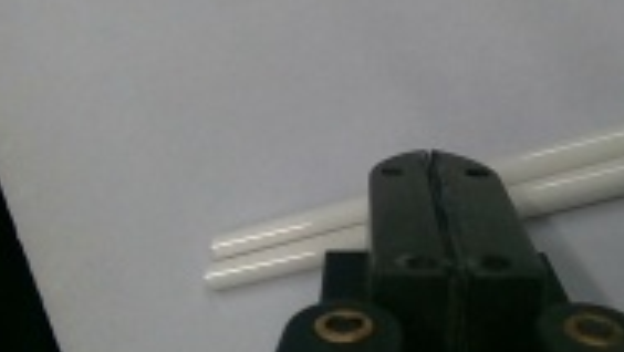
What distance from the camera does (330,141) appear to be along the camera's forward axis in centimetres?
12.0

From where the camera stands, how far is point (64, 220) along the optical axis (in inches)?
4.92

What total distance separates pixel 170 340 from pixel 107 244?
20 mm

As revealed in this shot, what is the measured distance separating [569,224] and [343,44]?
0.162ft

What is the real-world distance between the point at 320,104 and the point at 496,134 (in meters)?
0.030

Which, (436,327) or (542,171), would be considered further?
(542,171)

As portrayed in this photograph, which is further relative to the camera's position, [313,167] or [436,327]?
[313,167]

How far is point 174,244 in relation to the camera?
0.391 ft

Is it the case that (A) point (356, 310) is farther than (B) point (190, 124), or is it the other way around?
(B) point (190, 124)

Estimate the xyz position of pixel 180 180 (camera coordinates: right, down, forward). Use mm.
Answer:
(-22, 1, 123)

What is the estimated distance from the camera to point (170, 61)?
133mm

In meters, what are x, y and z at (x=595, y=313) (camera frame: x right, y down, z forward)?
(0.028, 0.014, 0.069)

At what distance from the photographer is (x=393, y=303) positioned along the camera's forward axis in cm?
7.2

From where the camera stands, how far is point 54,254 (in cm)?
12.3

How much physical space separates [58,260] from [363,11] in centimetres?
6.7

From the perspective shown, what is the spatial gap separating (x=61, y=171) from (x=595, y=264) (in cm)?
9.0

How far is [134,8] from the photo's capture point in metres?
0.140

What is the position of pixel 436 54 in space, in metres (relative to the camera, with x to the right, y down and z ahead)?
(0.021, -0.021, 0.122)

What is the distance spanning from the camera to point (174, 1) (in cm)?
13.9

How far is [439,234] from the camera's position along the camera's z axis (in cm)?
7.8
